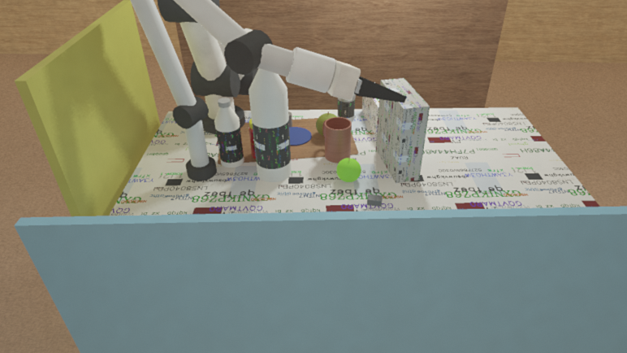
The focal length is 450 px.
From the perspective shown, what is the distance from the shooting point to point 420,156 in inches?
42.71

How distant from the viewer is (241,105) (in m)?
1.761

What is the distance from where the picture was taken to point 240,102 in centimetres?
175.3

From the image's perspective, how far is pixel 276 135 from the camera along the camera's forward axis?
105.6cm

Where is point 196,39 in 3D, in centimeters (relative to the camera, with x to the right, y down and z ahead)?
(-29.3, -34.3, 112.5)

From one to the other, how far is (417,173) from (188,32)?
0.670 meters

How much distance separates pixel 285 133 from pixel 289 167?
0.344 ft

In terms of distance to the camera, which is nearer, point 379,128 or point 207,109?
point 207,109

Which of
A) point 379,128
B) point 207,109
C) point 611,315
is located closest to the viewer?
point 611,315

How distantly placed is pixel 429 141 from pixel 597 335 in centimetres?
61.8

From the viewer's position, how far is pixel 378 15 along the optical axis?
155.7 cm

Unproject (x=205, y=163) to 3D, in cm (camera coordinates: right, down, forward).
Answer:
(-26.9, -3.4, 113.4)

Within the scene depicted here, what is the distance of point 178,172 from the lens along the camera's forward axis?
1173 mm

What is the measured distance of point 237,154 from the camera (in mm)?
1172

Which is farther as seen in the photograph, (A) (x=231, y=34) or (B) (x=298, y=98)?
(B) (x=298, y=98)

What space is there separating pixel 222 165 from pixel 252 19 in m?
0.640

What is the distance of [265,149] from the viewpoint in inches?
42.42
